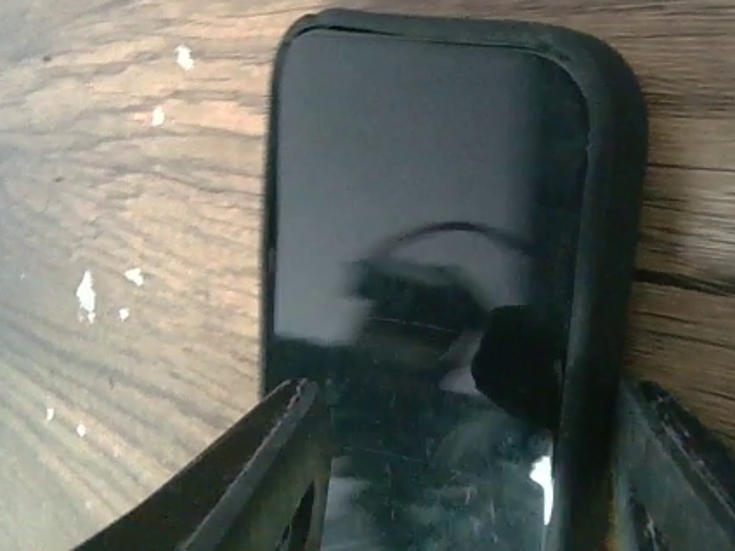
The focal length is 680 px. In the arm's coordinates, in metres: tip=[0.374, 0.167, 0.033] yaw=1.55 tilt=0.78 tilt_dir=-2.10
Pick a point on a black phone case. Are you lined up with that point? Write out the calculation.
Black phone case: pixel (607, 84)
Spot straight below the gripper: (490, 412)
Offset right in the image ≈ 0.017 m
Offset up in the image ≈ 0.047 m
Image right, in the arm's axes = (cos(yaw), sin(yaw)) = (cos(1.55), sin(1.55)) = (0.021, 1.000)
Image up, in the arm's axes = (-sin(yaw), cos(yaw)) = (-1.000, 0.021)
Move = offset right · image right + offset up · image up = 0.017 · (0.021, 1.000) + 0.047 · (-1.000, 0.021) = (-0.047, 0.018) m
New position = tip + move = (0.374, 0.167) + (-0.047, 0.018) = (0.327, 0.185) m
Length of the move = √((-0.047)² + 0.018²) = 0.050 m
Lined up (within 0.02 m)? 0.050 ≥ 0.02, so no
